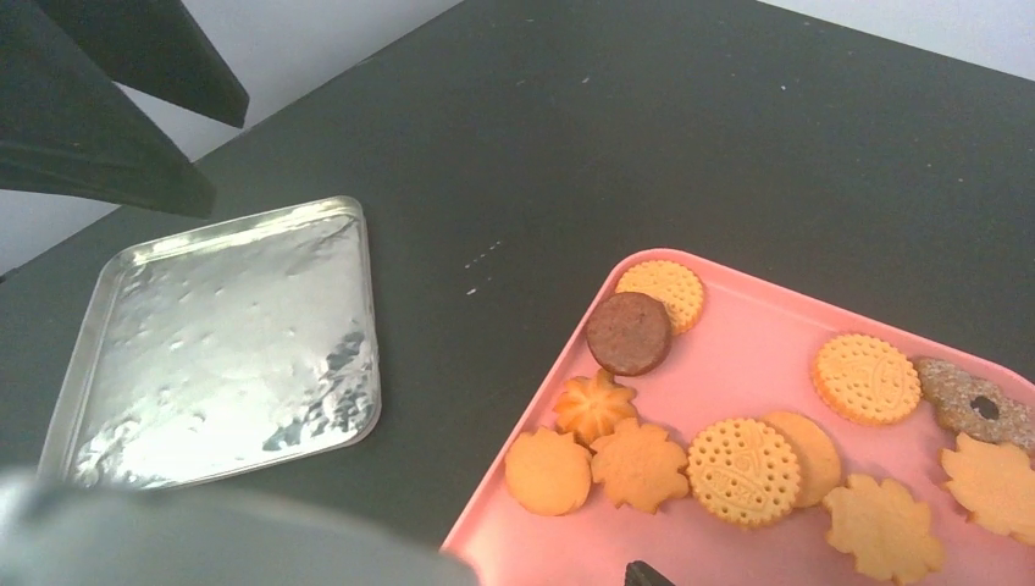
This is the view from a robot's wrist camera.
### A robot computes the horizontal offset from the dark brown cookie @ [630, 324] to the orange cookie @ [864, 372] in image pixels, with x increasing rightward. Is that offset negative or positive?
positive

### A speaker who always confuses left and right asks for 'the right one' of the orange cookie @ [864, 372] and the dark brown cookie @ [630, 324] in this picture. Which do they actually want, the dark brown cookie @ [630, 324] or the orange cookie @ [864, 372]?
the dark brown cookie

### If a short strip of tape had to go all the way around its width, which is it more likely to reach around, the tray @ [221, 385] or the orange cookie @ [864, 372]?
the orange cookie

